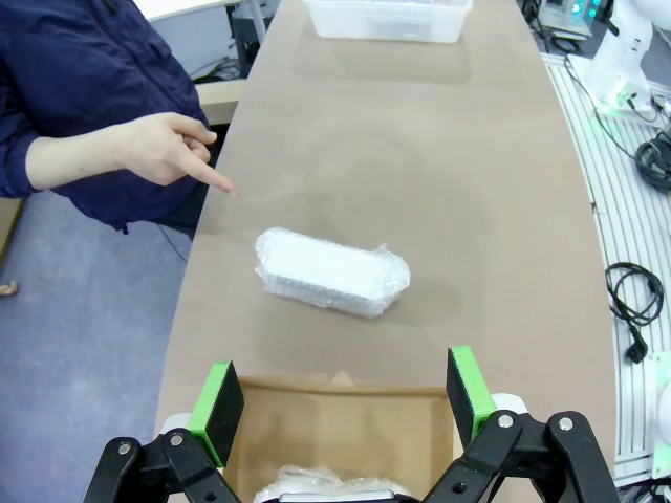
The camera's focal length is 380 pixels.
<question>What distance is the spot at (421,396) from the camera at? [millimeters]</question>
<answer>It's about 415 millimeters away.</answer>
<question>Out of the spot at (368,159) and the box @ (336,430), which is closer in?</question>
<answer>Going with the box @ (336,430).</answer>
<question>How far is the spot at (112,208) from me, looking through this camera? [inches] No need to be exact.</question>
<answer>Estimated at 24 inches.</answer>
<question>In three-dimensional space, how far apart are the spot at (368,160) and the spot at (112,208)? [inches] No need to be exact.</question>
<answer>Estimated: 18 inches.</answer>
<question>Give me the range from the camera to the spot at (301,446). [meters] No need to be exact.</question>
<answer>It's 0.40 meters away.</answer>
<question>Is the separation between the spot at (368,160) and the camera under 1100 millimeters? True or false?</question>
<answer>True</answer>
